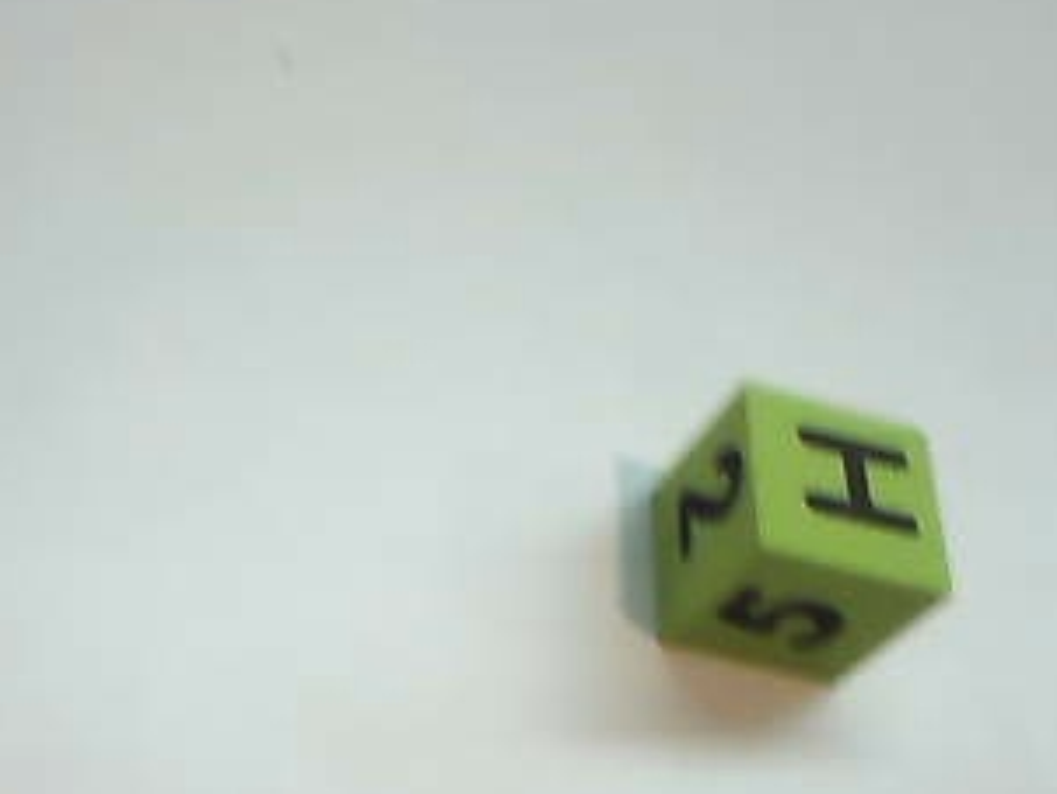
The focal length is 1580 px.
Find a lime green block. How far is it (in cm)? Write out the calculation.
Position in the image: (799, 533)
Edges: (655, 499), (948, 570)
Apparent span = sqrt((948 - 655)**2 + (570 - 499)**2) = 301 px
Physical span ~ 7.4 cm
Distance from the camera = focal length * physical span / apparent span = 1580 * 7.4 / 301 = 38.8 cm
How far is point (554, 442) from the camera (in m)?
0.424
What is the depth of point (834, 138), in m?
0.546
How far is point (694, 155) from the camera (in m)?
0.514
